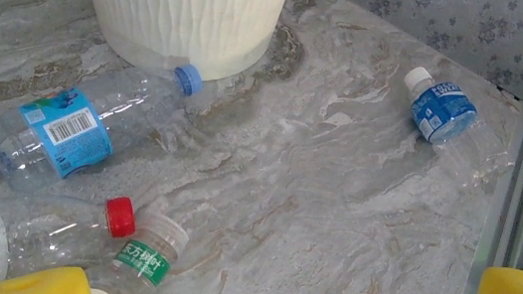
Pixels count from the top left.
From the wrist camera's view, on which side of the gripper, left or right, could another object sit without sharing the red-capped bottle at 54,233's side?
A) left
B) right

B) right

When the green-labelled bottle at 142,258 is dragged toward the photo's centre, which side of it leads, left or right?
A) left
B) right

B) right

Suppose the lens faces north horizontally: is the red-capped bottle at 54,233 more to the east or west of the image centre?
A) west
B) east

A) west

Turning the picture a quarter turn counterclockwise, is the green-labelled bottle at 142,258 then above or below the blue label at 63,131?
A) above
B) below

A) above

To put the blue label at 63,131 dead centre, is aiming the camera a bit more to the left the correct fix?
A) no
B) yes

B) yes

